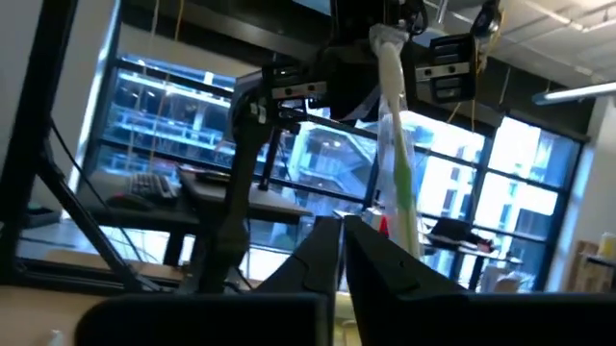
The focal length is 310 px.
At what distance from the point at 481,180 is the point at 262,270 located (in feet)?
10.030

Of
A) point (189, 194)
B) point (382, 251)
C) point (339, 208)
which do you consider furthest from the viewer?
point (339, 208)

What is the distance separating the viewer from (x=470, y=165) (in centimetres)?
408.5

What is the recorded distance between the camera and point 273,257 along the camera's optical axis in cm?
349.7

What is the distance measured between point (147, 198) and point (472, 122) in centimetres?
398.9

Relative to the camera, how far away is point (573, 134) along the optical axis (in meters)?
4.150

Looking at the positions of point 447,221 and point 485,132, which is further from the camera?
point 485,132

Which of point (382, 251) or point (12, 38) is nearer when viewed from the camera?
point (382, 251)

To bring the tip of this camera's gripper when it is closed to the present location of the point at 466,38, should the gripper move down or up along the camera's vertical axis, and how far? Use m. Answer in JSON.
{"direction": "up", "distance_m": 0.135}

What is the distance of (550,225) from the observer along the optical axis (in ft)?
14.446

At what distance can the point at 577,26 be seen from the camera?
113.59 inches

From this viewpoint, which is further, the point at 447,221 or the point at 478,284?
the point at 478,284

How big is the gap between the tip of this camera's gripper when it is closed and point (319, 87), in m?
0.181

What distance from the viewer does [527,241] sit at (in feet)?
14.270

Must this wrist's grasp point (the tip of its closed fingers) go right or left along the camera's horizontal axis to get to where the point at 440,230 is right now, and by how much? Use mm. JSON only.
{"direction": "right", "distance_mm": 1103}

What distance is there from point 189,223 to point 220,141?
2473 mm

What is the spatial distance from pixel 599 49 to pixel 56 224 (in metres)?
5.469

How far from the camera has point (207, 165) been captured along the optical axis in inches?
130.67

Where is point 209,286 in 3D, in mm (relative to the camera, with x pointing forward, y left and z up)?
(622, 211, -229)

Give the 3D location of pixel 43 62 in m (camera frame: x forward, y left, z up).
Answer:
(0.493, 0.433, 0.176)

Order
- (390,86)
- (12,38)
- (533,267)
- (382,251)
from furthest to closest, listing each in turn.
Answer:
(533,267) → (12,38) → (390,86) → (382,251)

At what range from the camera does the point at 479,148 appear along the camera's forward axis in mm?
4085

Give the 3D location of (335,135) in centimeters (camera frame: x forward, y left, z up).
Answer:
(365.8, -24.2, 44.2)

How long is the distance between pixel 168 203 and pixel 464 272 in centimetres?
403.9

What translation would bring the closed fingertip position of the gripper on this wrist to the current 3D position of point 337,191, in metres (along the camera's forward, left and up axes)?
(3.591, -0.257, -0.206)

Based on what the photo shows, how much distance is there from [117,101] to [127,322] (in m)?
3.705

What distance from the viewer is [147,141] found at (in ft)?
10.471
